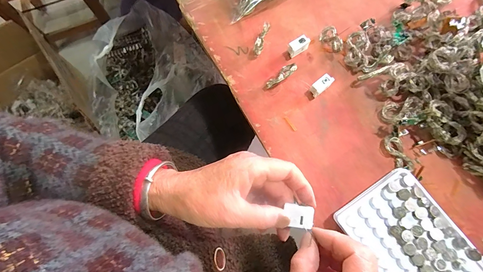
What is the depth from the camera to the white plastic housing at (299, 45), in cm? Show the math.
Opposite edges: (288, 52), (310, 39)
Physical size across the view ≈ 3.4 cm
Size in the image = √((310 - 288)² + (52 - 39)²) = 26 px
Focal length ≈ 260 px
Depth = focal length · physical size / size in the image = 260 · 3.4 / 26 = 34.0 cm
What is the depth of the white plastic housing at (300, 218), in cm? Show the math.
Opposite edges: (283, 210), (314, 210)
Physical size across the view ≈ 2.7 cm
Size in the image = 314 - 283 = 31 px
Depth = focal length · physical size / size in the image = 260 · 2.7 / 31 = 22.6 cm
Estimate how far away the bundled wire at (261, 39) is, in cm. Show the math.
Opposite edges: (266, 22), (255, 56)
Physical size across the view ≈ 4.8 cm
Size in the image = √((266 - 255)² + (56 - 22)²) = 36 px
Depth = focal length · physical size / size in the image = 260 · 4.8 / 36 = 34.7 cm
